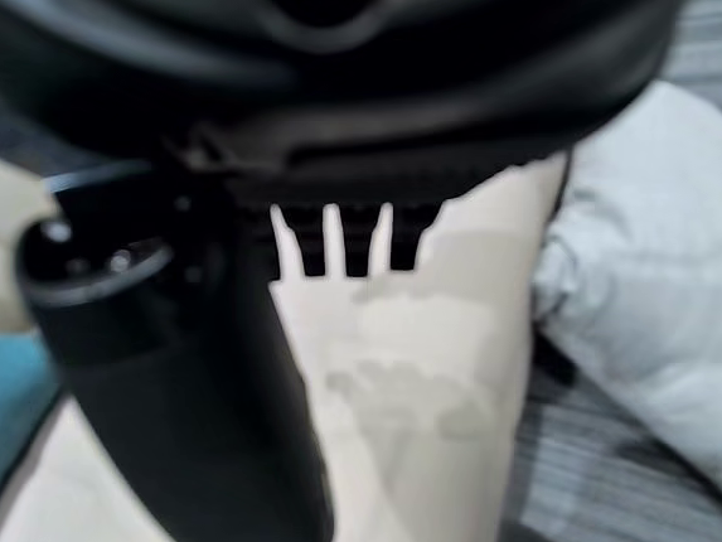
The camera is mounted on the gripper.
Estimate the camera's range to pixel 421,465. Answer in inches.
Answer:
about 9.8in
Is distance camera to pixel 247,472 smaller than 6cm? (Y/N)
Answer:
N
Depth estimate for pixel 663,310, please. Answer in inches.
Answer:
about 13.2in
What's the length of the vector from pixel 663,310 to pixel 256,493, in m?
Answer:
about 0.378m
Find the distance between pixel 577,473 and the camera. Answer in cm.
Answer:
about 50.1cm
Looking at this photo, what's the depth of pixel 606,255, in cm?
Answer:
about 34.3cm
